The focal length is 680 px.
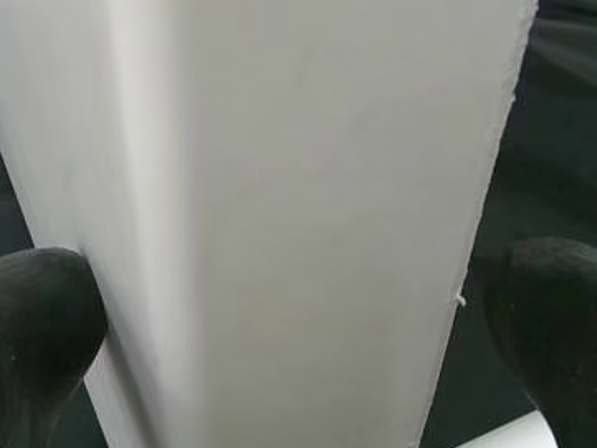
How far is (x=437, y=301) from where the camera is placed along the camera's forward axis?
0.085 meters

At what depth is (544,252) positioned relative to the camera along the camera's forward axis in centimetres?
8.9

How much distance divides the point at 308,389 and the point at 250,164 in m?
0.034

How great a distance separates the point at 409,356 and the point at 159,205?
1.68 inches

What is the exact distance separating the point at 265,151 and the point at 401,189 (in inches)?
0.64

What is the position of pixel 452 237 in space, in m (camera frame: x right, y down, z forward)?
(0.017, 0.001, 0.079)

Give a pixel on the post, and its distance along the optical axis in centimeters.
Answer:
[286, 164], 6.3 centimeters

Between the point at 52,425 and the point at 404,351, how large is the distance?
45 millimetres

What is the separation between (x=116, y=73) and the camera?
0.059 metres

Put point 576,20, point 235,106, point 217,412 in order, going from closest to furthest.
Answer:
point 235,106 → point 217,412 → point 576,20

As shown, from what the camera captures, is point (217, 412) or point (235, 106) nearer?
point (235, 106)

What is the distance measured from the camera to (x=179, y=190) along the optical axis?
0.060m

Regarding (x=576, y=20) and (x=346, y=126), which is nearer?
(x=346, y=126)

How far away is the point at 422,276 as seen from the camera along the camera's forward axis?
80 mm

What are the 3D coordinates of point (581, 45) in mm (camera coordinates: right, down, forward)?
(159, -101, 394)

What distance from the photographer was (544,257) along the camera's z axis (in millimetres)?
88

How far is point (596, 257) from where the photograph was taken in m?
0.084

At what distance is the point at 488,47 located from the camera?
64 millimetres
